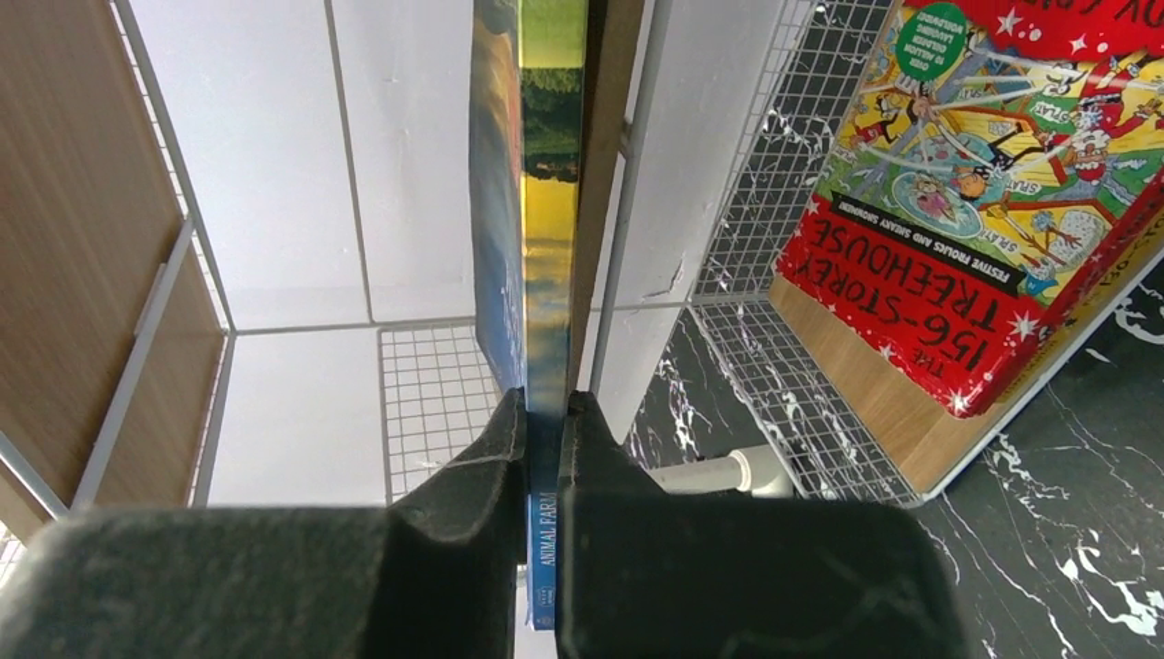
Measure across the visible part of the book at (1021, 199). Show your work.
True size ≈ 13.4 cm
Opposite edges: (845, 119), (1127, 248)
Size in pixels = sqrt((1127 - 845)^2 + (248 - 119)^2) = 310 px
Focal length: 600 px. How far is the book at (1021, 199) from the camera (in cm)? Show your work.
Depth = focal length * true size / size in pixels = 600 * 13.4 / 310 = 25.9 cm
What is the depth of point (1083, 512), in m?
0.282
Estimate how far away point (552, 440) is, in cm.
11.9
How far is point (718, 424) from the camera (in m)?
0.605
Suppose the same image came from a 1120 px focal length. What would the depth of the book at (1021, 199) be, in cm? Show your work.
Depth = focal length * true size / size in pixels = 1120 * 13.4 / 310 = 48.4 cm
